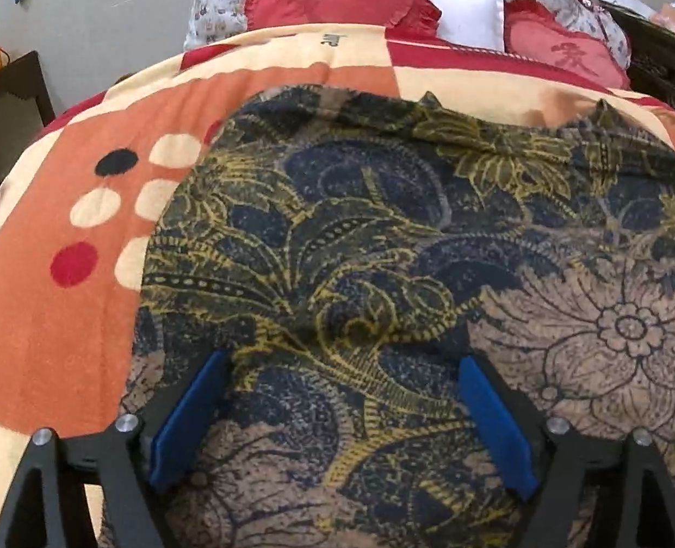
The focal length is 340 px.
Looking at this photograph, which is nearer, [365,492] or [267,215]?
[365,492]

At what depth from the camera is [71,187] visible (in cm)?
16.9

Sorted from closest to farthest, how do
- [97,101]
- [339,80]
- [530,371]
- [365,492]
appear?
[365,492], [530,371], [339,80], [97,101]

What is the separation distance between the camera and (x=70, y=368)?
10.6 centimetres

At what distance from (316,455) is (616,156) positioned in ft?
0.790

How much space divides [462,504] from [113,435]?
3.96 inches

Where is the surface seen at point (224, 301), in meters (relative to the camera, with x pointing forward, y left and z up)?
(0.113, 0.040, -0.010)

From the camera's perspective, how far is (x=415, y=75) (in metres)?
0.207

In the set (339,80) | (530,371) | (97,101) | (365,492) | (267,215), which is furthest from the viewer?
(97,101)

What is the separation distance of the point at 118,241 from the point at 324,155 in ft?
0.379

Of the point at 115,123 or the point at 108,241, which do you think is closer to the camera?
the point at 108,241

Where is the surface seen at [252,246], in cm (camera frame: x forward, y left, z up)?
(12.5, 3.3, 1.1)

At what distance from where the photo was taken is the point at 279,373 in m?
0.106

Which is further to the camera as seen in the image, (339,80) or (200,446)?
(339,80)

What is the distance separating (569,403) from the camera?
9.3 cm

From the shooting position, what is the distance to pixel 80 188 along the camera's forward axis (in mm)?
167

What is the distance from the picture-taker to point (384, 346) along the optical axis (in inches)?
4.47

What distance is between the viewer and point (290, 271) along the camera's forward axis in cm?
12.2

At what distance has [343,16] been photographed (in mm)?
484

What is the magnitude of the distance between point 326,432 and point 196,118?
0.206m

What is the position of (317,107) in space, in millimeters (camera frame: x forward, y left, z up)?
(157, 10, 86)

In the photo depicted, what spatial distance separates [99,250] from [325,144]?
132mm

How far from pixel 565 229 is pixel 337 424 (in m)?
0.144
